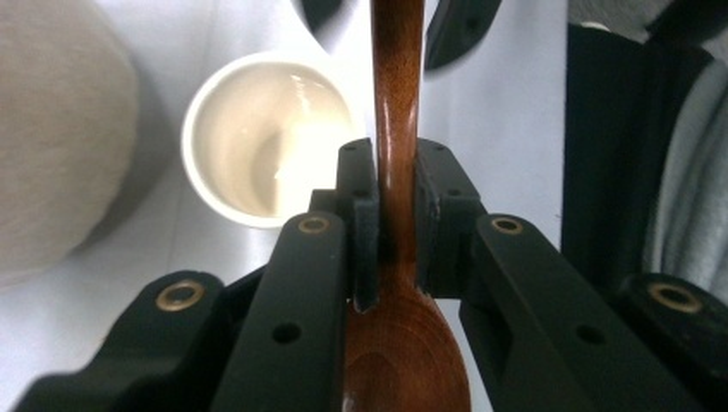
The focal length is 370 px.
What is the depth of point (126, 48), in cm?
20.4
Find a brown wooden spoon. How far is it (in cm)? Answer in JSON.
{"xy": [406, 368], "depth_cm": 9.8}
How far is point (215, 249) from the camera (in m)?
0.192
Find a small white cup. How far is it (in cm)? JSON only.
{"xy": [272, 119], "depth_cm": 17.3}
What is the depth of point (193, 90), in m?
0.203
